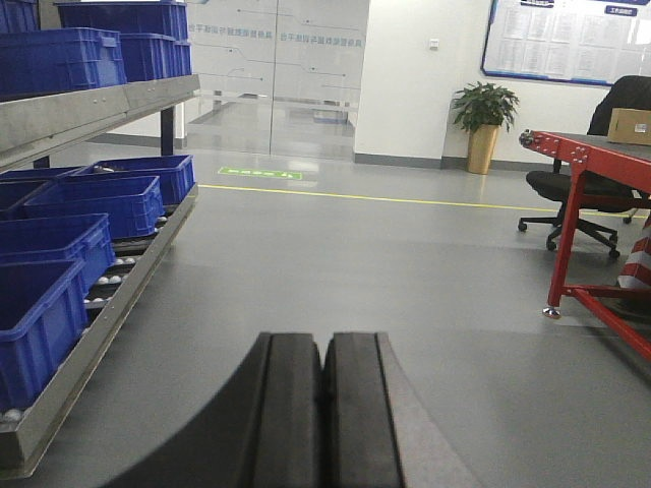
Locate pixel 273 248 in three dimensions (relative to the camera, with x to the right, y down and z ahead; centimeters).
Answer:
(-25.0, 14.5, 276.9)

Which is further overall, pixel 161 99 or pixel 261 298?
pixel 261 298

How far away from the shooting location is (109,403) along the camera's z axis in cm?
146.4

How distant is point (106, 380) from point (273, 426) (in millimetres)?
1678

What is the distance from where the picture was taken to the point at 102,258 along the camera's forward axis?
147.6 cm

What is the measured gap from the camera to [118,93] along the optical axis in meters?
1.298

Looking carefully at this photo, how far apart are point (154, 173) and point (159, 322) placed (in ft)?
2.120

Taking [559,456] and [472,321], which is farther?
[472,321]

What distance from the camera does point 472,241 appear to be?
3161mm

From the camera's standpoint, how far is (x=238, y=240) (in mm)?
2831

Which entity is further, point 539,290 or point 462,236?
point 462,236

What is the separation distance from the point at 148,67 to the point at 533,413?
66.34 inches

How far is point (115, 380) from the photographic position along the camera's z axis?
1563 mm

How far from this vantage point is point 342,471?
75mm

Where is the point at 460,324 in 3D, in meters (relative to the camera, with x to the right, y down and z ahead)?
(0.602, 0.433, 2.115)

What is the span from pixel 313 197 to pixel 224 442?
380.6 cm

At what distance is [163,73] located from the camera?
1.779m

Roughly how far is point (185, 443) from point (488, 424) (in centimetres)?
166.6

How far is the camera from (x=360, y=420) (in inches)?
3.36

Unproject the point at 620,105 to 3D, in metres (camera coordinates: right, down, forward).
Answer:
(1.872, -0.729, 3.103)

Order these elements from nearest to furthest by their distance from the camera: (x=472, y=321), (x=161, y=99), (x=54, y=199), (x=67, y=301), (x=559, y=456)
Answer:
(x=67, y=301)
(x=559, y=456)
(x=161, y=99)
(x=54, y=199)
(x=472, y=321)

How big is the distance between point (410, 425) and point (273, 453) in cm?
2.4

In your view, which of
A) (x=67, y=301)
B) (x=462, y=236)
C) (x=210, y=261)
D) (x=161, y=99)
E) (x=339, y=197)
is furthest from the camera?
(x=339, y=197)
